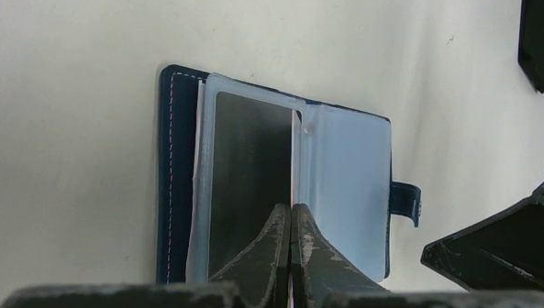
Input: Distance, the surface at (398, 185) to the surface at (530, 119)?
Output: About 0.398m.
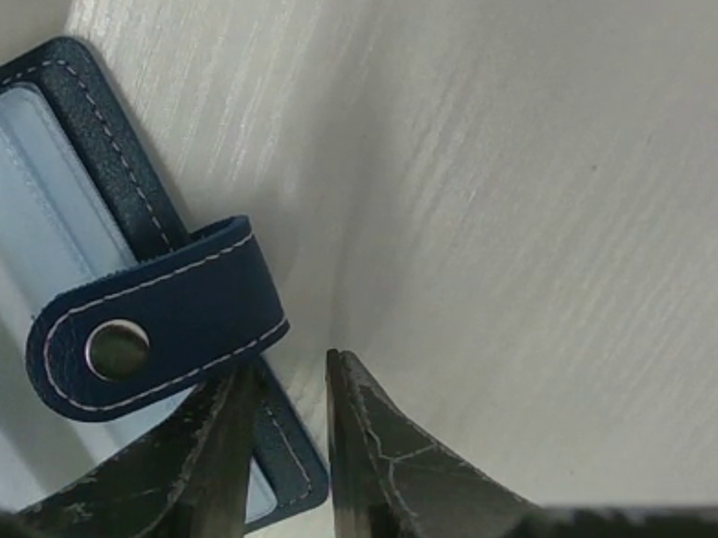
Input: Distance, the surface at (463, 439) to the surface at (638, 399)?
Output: About 0.036m.
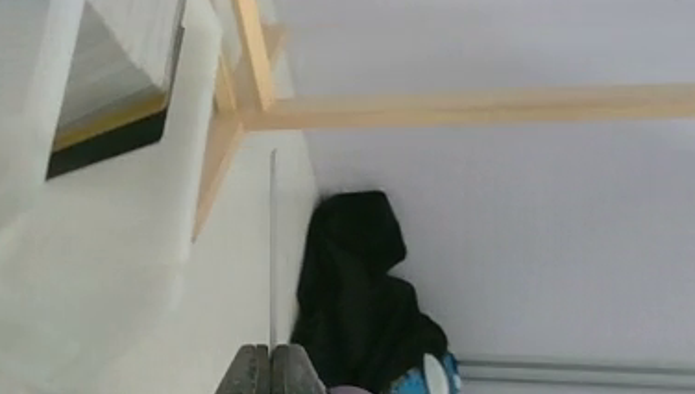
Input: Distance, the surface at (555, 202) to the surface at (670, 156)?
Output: About 0.117m.
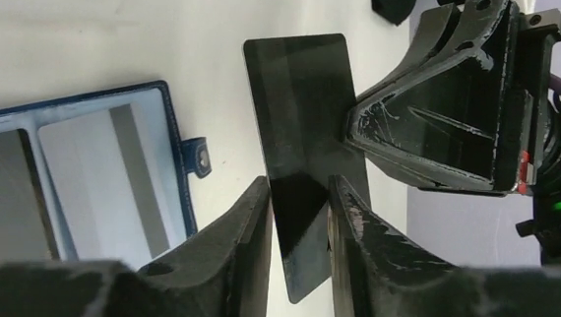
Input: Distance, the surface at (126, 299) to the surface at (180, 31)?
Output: About 0.258m.
